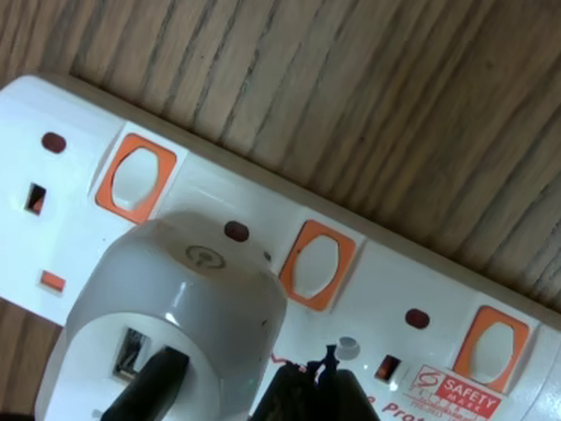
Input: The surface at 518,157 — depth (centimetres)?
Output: 13.8
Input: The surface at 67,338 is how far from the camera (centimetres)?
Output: 11.6
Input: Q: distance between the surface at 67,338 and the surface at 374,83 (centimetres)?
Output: 10.4
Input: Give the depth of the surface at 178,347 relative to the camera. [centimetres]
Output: 10.6
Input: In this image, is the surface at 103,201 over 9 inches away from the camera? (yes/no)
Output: No
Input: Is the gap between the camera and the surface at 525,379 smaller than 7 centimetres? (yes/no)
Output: No
